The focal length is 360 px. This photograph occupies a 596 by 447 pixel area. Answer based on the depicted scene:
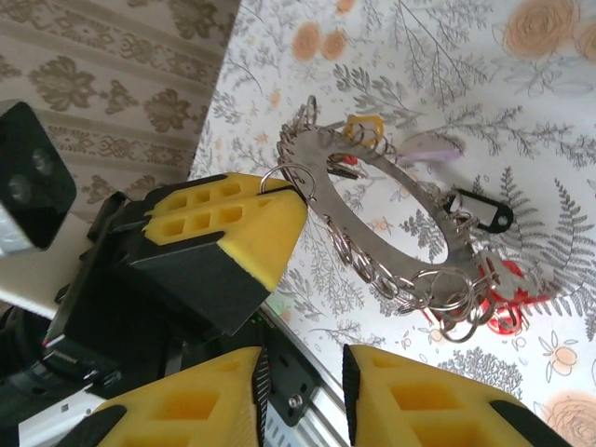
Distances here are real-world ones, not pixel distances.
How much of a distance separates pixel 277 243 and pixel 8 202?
0.298 ft

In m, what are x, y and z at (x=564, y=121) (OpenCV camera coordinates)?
(0.163, -0.063, 0.222)

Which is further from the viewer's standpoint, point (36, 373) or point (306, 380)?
point (306, 380)

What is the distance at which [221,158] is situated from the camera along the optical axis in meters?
0.482

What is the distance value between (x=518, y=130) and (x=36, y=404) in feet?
1.039

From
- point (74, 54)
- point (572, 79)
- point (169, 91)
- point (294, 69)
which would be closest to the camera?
point (572, 79)

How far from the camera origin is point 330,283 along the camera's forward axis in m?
0.349

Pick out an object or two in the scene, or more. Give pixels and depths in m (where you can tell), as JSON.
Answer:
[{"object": "black tag", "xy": [477, 210], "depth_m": 0.257}, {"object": "keyring", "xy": [414, 197]}, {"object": "yellow tag", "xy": [363, 126]}]

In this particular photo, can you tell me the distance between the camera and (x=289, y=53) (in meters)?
0.395

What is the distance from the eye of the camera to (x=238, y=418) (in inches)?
2.49

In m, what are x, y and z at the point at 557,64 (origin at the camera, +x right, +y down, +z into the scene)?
(0.161, -0.099, 0.225)

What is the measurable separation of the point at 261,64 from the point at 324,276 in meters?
0.259

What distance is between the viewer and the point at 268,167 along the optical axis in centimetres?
41.5

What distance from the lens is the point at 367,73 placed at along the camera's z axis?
324 mm

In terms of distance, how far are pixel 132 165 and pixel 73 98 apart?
0.404 ft

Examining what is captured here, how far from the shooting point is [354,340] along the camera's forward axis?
32.9 cm

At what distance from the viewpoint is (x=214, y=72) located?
567 millimetres

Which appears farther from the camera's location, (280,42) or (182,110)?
(182,110)
